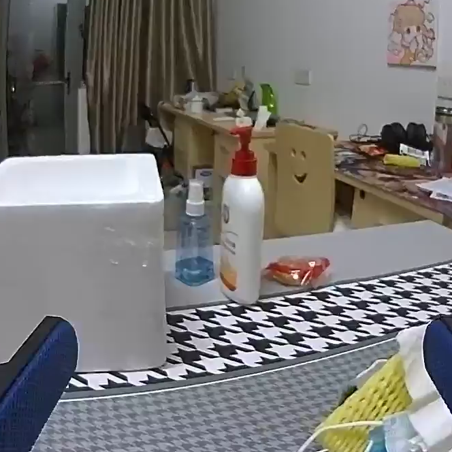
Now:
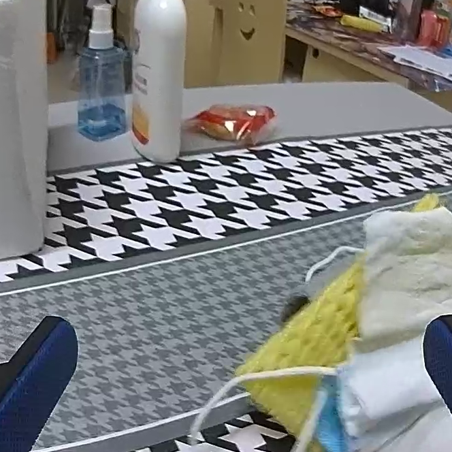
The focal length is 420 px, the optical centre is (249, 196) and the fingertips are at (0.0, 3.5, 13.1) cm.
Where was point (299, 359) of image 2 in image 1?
[355, 419]
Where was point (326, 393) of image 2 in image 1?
[373, 441]
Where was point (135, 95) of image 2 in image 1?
[223, 252]
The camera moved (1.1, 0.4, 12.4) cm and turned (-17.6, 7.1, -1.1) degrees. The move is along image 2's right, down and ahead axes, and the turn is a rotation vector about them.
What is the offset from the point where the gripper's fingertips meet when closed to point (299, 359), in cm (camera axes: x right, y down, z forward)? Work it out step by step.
Same point in image 1: (355, 419)
Lens distortion: too large to triangulate
Estimated depth ≈ 14.6 cm
Right of the camera ≈ 1.9 cm
Down from the camera ≈ 6.0 cm
Offset = (right, down, depth) - fingertips = (1.9, 6.0, 14.6) - (0.0, 3.5, 13.1) = (1.9, 2.5, 1.5) cm
Would the fingertips close on that exact spot? no
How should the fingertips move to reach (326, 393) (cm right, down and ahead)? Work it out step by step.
Same point in image 1: (373, 441)
Lens distortion: too large to triangulate
Estimated depth ≈ 14.7 cm
Right of the camera ≈ 3.0 cm
Down from the camera ≈ 7.6 cm
Offset = (right, down, depth) - fingertips = (3.0, 7.6, 14.7) - (0.0, 3.5, 13.1) = (3.0, 4.1, 1.6) cm
Would the fingertips close on that exact spot? no
